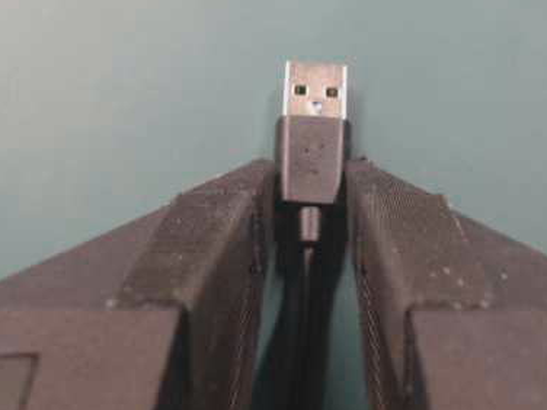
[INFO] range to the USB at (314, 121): 16.6 cm
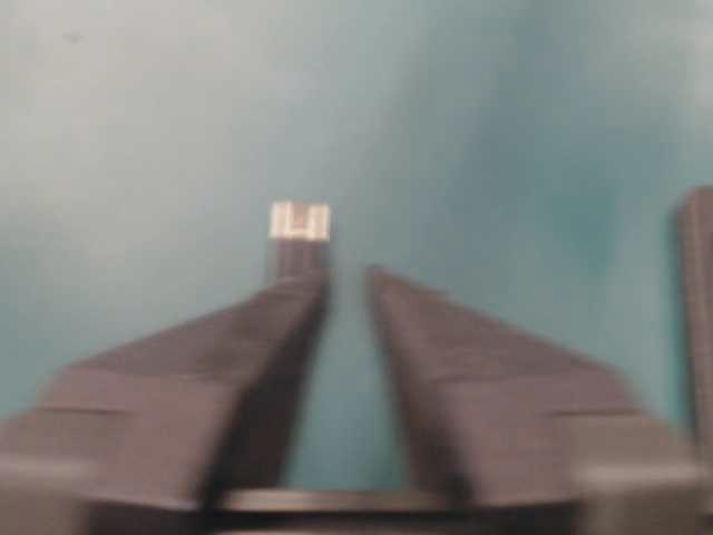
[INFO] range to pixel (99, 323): 20.3 cm
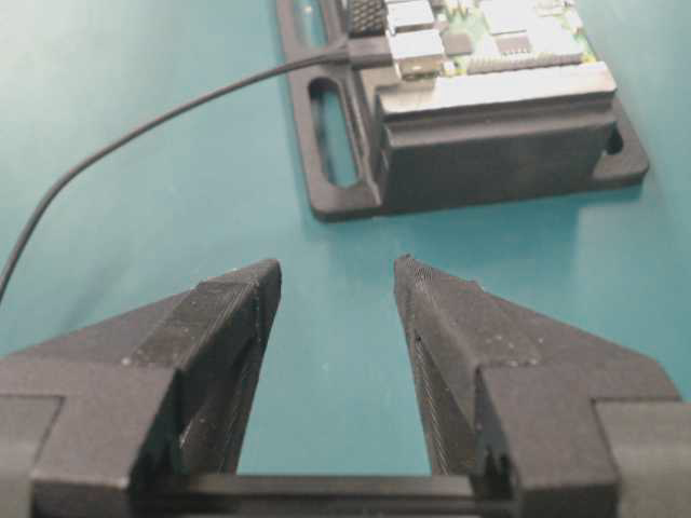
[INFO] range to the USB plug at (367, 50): 28.0 cm
